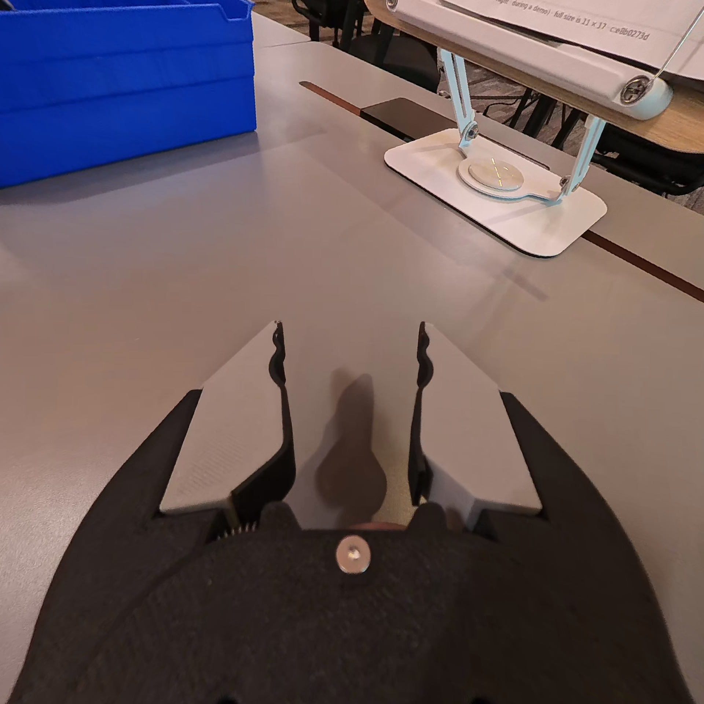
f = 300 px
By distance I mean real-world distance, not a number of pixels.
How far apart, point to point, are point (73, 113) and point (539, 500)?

My estimate is 40.2 cm.

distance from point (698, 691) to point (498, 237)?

roughly 30.6 cm

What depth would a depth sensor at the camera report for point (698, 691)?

Depth: 12.7 cm.

